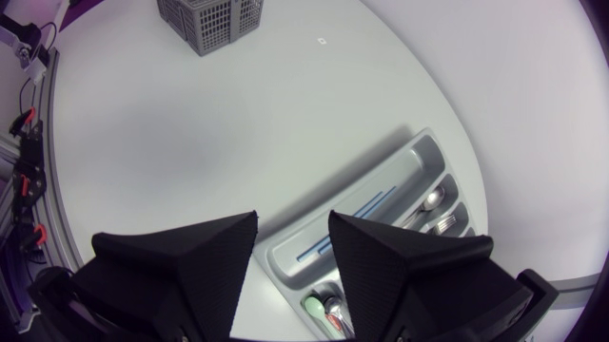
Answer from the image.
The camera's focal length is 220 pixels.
Of the surface at (355, 258) and the surface at (256, 198), the camera is farther from the surface at (256, 198).
Measured from the camera, the surface at (126, 98) is 0.29 meters away.
Looking at the surface at (234, 291) and the surface at (292, 48), the one further back is the surface at (292, 48).
